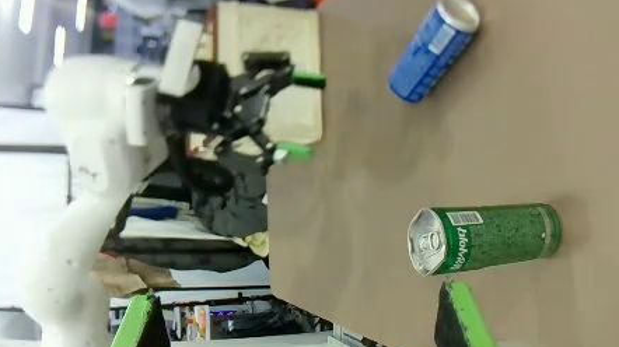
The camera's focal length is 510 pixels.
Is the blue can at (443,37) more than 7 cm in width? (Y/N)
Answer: N.
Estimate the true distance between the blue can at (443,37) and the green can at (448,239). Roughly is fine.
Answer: Around 24 cm.
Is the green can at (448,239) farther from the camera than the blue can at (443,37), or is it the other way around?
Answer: The blue can is farther.
